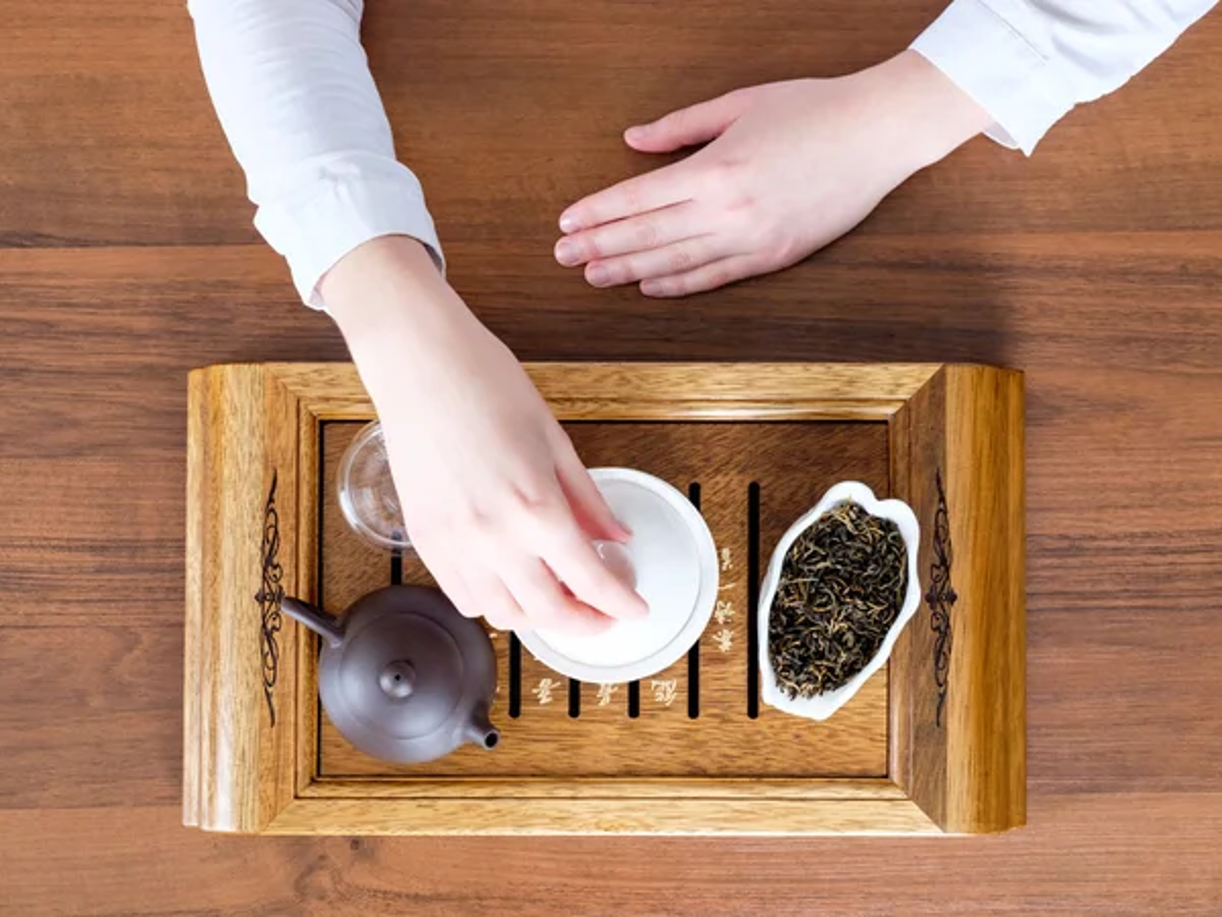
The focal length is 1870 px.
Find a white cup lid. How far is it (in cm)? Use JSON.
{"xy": [656, 577], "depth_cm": 91.5}
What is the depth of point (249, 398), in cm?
98.2
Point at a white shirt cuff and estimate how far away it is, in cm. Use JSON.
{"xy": [345, 217], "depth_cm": 88.2}
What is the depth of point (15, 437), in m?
1.03
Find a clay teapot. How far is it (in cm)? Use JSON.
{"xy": [404, 673], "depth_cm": 89.1}
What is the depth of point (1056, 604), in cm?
103.1
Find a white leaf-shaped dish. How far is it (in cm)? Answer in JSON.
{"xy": [893, 634], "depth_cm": 93.3}
